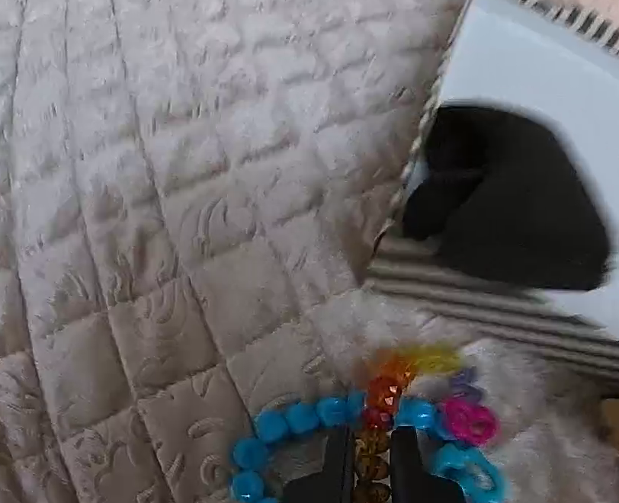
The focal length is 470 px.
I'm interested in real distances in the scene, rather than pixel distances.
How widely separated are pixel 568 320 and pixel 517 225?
4.1 centimetres

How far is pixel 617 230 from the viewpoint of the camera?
0.182m

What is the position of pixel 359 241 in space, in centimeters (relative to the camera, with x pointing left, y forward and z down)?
(-1.8, 17.0, -0.4)

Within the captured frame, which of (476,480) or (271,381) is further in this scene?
(271,381)

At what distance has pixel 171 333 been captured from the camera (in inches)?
5.74

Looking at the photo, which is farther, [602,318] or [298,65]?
[298,65]

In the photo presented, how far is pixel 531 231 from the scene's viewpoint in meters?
0.105

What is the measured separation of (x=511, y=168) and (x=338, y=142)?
0.091 meters

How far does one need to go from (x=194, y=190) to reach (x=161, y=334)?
0.191 feet

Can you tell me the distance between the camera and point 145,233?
16.4 centimetres

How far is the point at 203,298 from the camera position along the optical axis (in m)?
0.153

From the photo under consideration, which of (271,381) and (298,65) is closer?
(271,381)

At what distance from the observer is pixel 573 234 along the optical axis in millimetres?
103

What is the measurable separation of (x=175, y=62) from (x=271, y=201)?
9.9 cm

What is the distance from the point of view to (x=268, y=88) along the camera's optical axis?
209 millimetres

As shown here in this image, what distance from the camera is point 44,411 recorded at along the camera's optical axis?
126 millimetres

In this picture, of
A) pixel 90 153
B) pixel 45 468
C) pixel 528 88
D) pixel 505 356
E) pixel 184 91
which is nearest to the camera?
pixel 45 468

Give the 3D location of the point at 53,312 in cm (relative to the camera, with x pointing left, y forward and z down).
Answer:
(8.8, 14.4, 1.7)

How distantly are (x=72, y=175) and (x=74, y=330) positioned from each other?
2.67 inches

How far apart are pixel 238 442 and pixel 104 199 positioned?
4.13 inches

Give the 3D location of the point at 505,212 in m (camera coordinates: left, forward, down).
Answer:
(-0.047, 0.107, -0.011)

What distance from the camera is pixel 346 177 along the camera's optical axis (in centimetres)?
18.5

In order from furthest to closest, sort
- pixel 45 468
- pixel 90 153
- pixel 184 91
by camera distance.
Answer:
1. pixel 184 91
2. pixel 90 153
3. pixel 45 468
